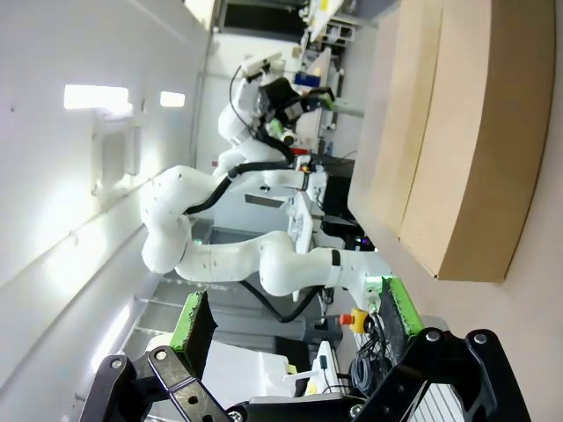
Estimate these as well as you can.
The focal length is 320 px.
Question: Range to the point at column 106, row 90? Tell me briefly.
Answer: 7.2 ft or so.

Question: Could you estimate how far the point at column 154, row 38 is from the camera? Tell me briefly.
Answer: 9.1 ft.

Question: What distance is the point at column 335, row 203 from the camera at? Tell me briefly.
Answer: That's 6.3 ft.

Question: Which one is farther, camera-wise: the point at column 106, row 287 or the point at column 331, row 358? Tell me briefly.
Answer: That would be the point at column 106, row 287.

Question: What's the camera's distance to the point at column 318, row 257? Tell me briefly.
Answer: Roughly 2.9 ft.

Question: Taking 10 ft as the threshold, is the point at column 113, row 97 beyond it from the camera? Answer yes or no.
Answer: No.

Question: Give me the direct distance from the point at column 335, row 203 to the point at column 154, row 38. Tell me briefly.
Answer: The distance is about 8.4 ft.

